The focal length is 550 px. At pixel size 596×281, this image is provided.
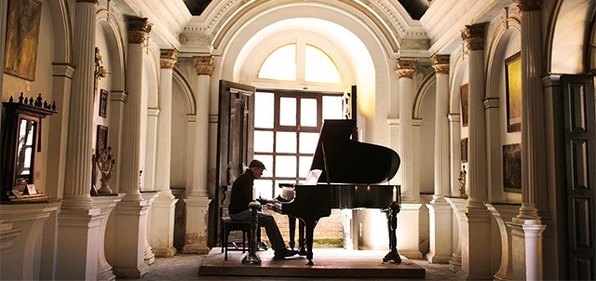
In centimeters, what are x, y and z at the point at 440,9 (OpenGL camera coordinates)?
(225, 206, -865)

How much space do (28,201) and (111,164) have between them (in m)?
2.13

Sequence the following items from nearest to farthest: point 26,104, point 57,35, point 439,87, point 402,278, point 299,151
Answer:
point 26,104 → point 57,35 → point 402,278 → point 439,87 → point 299,151

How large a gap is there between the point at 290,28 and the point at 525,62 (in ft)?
19.1

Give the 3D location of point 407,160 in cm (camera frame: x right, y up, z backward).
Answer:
(196, -36, -983)

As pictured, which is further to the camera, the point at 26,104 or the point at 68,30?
the point at 68,30

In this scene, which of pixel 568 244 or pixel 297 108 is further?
pixel 297 108

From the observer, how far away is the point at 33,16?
5.34 meters

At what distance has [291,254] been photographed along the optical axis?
766cm

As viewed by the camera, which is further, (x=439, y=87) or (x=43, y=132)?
(x=439, y=87)

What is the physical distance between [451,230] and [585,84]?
13.3 ft

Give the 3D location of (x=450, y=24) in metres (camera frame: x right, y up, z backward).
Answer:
(2.39, 1.82, -8.62)

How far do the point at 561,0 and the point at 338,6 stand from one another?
16.7 feet

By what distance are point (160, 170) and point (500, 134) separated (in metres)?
5.39

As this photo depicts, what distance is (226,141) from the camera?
965 cm

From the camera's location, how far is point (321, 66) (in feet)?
37.5

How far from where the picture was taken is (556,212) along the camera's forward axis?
5727mm

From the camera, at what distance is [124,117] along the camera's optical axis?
24.8 ft

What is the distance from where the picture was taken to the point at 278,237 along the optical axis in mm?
7527

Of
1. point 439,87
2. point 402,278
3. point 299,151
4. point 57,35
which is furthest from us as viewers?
point 299,151

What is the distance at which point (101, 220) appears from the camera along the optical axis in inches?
245

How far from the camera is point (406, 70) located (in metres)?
9.92

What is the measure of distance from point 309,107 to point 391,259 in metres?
4.54
